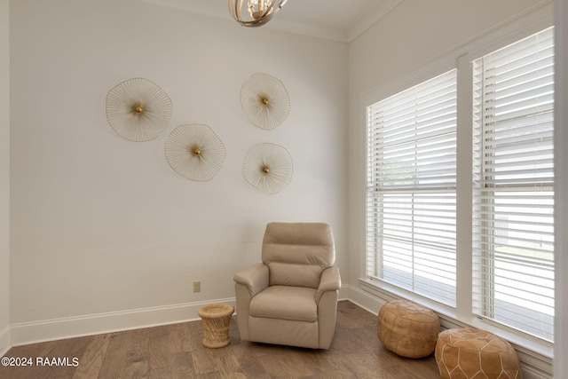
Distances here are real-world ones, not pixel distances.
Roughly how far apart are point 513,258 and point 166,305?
112 inches

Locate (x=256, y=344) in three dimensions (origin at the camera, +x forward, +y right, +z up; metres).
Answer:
(2.82, -0.22, -1.25)

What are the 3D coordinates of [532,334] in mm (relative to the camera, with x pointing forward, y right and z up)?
(2168, 1537, -893)

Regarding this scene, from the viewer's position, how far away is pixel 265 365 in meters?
2.50

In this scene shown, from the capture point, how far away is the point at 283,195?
374 centimetres

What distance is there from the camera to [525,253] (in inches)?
86.6

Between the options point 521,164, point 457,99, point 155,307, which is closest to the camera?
point 521,164

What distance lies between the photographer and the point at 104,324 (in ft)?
10.1

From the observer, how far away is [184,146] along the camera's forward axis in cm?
336

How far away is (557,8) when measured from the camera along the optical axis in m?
0.36

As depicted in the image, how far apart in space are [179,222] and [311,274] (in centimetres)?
133

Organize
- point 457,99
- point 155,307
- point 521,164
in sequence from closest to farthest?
point 521,164 < point 457,99 < point 155,307

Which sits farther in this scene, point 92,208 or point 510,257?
point 92,208

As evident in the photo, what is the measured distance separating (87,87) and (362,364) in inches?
125

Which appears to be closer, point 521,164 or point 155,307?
point 521,164

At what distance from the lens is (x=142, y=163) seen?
10.6 feet

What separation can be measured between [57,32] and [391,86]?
2994 millimetres

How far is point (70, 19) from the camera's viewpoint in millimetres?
3021

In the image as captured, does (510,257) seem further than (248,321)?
No

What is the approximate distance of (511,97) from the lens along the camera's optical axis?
7.47 feet

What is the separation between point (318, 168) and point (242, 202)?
3.11 ft

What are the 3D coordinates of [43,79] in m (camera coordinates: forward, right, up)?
(2.94, -2.02, 0.92)

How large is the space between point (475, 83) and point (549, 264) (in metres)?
1.29
